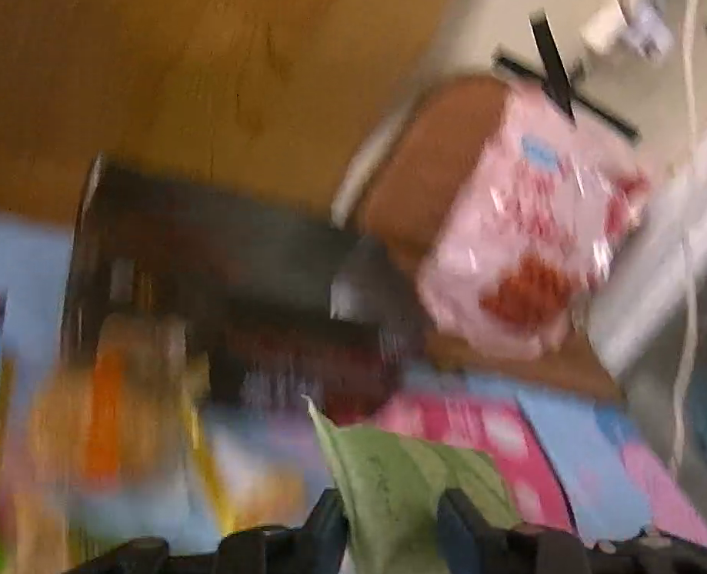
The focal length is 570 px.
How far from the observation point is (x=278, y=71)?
0.417 m

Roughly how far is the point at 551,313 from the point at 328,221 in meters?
0.252

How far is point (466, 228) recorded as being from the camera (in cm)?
47.7

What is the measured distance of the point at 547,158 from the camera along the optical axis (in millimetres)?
445

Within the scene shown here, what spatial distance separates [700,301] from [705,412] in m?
0.144

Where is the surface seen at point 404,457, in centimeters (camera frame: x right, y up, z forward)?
(1.4, -4.9, 15.9)

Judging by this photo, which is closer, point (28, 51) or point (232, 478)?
point (232, 478)

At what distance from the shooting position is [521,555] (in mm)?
91

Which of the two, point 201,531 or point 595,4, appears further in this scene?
point 595,4

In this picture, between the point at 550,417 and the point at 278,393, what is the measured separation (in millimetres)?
274

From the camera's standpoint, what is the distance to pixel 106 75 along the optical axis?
37.4 cm

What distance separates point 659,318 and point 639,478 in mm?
289

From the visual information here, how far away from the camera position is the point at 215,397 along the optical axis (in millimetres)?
293

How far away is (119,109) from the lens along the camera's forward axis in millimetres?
395

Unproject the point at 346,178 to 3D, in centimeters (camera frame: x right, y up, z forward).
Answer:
(-0.7, 9.7, 51.0)

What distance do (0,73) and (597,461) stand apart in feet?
1.876

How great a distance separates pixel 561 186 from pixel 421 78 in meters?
0.149

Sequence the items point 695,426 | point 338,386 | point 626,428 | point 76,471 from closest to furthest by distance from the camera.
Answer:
point 76,471
point 338,386
point 626,428
point 695,426

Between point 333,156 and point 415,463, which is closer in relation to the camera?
point 415,463

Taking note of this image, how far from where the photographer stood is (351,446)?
15.6 centimetres

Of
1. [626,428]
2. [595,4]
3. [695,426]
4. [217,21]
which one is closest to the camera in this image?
[217,21]

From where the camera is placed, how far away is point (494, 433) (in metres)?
0.410

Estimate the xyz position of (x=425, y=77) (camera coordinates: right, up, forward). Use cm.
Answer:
(5.8, 18.1, 46.6)
